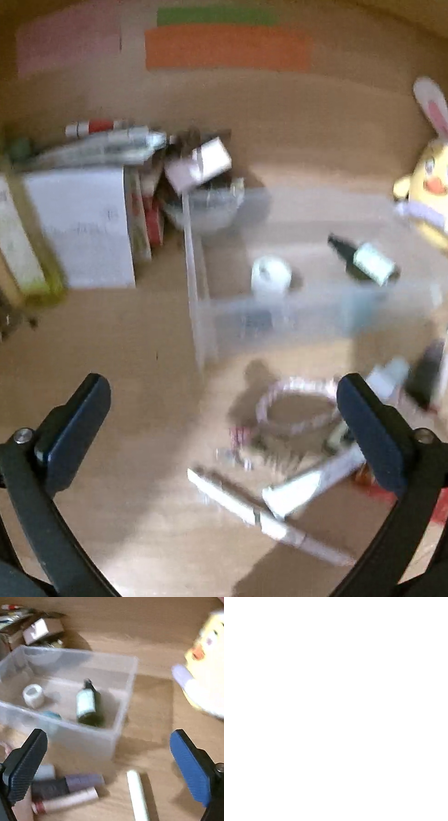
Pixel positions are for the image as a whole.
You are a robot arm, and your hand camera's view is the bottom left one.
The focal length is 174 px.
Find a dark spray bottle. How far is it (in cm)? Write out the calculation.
Position in the image: (89, 703)
Edge pixels: (76, 705), (99, 701)
Span in pixels = √((99 − 76)² + (705 − 701)²) = 23 px
Real span ≈ 3.6 cm
Distance from the camera = focal length × real span ÷ span in pixels = 174 × 3.6 ÷ 23 = 27.2 cm
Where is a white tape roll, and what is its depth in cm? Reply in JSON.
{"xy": [32, 695], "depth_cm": 31.0}
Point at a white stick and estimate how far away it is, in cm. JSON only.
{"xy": [140, 809], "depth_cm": 15.9}
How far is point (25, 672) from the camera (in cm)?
36.6
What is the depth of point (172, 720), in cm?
27.6
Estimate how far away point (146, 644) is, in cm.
37.9
